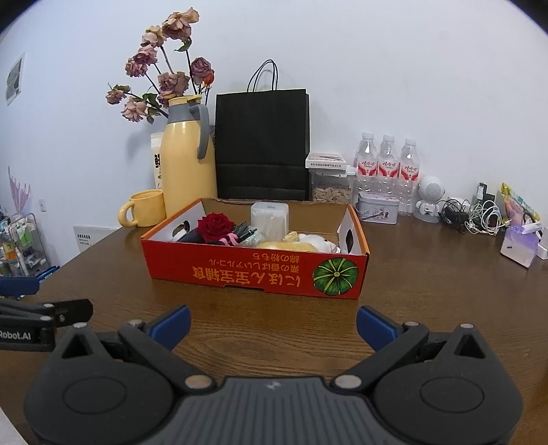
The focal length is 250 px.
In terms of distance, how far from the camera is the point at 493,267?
39.3 cm

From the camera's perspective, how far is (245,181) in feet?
2.195

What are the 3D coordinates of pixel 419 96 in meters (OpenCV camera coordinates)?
(0.418, -0.436, 0.553)

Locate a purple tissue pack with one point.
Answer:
(519,245)

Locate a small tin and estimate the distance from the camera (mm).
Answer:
[377,207], 595 mm

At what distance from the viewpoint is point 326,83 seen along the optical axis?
60.7 centimetres

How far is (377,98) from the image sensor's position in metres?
0.590

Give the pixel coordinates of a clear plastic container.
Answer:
(270, 219)

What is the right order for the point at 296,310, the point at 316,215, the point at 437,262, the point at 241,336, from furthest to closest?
the point at 316,215, the point at 437,262, the point at 296,310, the point at 241,336

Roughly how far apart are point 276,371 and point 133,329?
0.188 metres

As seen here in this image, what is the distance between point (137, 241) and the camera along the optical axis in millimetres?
514

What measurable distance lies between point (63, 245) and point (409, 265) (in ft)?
5.662

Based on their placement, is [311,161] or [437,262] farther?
[311,161]

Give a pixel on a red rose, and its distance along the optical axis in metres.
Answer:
[216,224], 0.383 metres

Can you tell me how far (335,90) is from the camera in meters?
0.610

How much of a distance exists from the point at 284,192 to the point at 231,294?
1.252 ft

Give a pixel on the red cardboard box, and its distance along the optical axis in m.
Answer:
[255, 270], 0.335 m

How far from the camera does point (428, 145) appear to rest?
0.609 m

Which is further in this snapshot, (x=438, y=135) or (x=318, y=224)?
(x=438, y=135)

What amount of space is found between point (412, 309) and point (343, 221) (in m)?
0.245

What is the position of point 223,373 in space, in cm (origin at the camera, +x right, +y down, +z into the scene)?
(-5.0, 12.6, 22.8)

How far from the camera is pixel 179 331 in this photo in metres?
0.114
